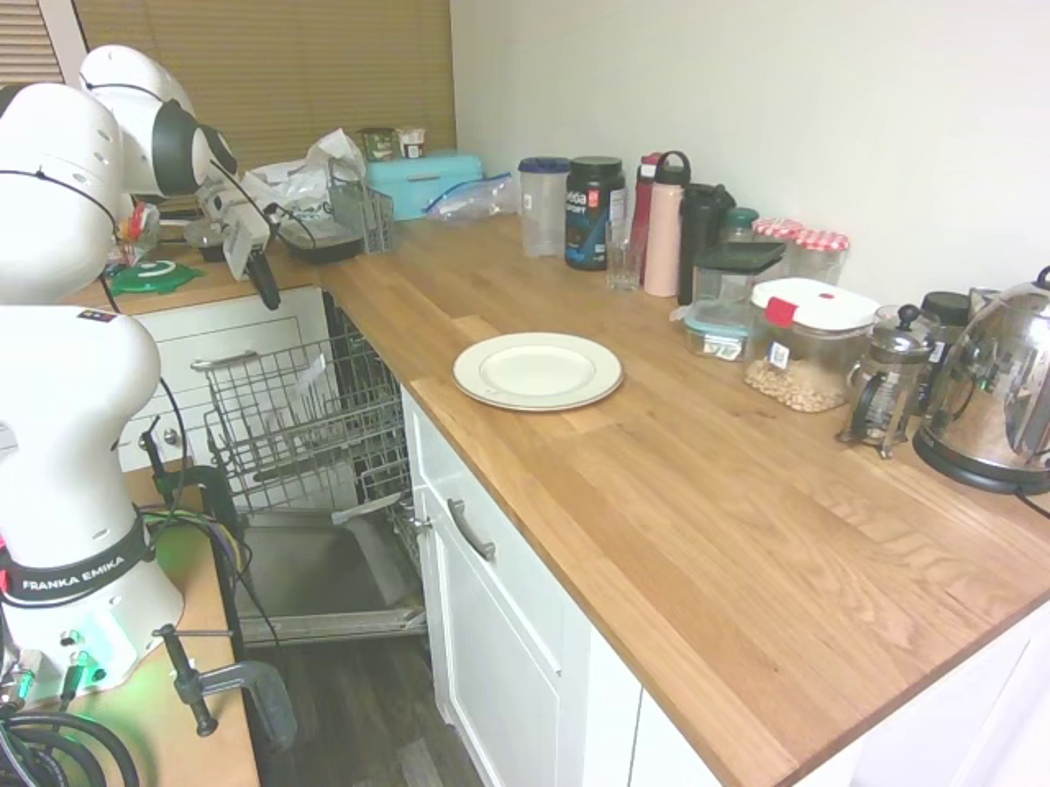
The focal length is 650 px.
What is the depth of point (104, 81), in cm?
76.9
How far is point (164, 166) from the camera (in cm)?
74.4
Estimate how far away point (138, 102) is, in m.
0.738
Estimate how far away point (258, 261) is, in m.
1.189
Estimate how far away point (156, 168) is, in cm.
74.3
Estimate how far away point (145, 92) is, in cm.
78.2
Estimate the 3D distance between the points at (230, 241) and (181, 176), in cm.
49.6
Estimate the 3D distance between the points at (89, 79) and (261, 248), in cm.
43.7
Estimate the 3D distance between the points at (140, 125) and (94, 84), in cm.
11.0
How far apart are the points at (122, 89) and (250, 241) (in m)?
0.384
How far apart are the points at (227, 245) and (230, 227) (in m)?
0.071
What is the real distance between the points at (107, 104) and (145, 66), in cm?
10.3
